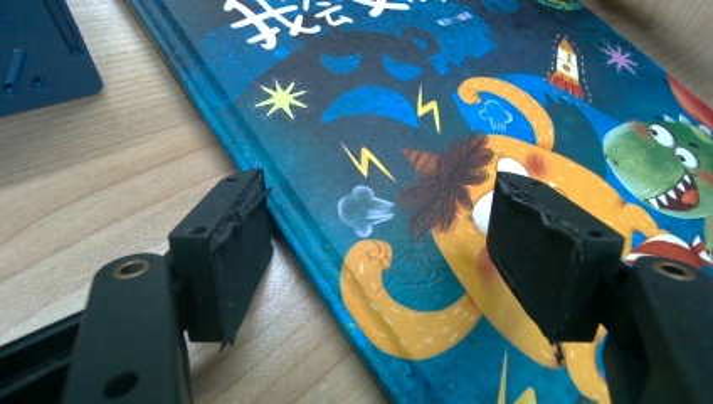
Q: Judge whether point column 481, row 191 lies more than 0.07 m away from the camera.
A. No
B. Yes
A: B
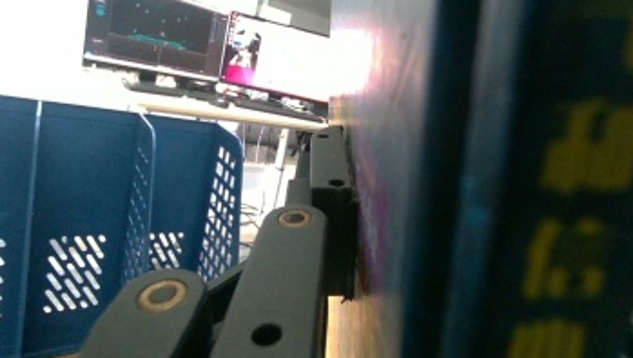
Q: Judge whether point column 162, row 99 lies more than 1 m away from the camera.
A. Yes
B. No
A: A
